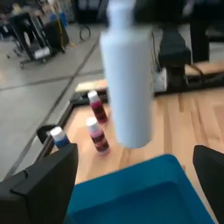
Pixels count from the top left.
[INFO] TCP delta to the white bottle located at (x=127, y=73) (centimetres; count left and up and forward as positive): 0, 3, 11
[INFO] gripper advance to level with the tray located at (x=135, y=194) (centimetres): 24
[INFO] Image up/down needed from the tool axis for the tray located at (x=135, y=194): down
